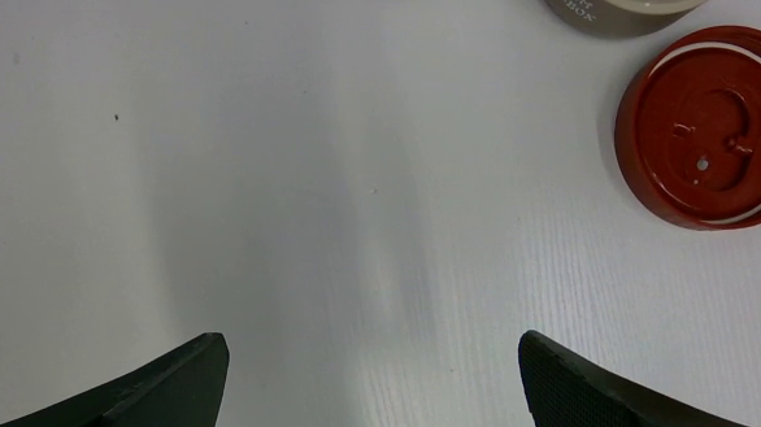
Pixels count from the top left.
Compared with the fingertips, the red lid sits off to the side by nineteen centimetres to the right.
Along where the gripper points, the separation between its tips and the red lid is eighteen centimetres.
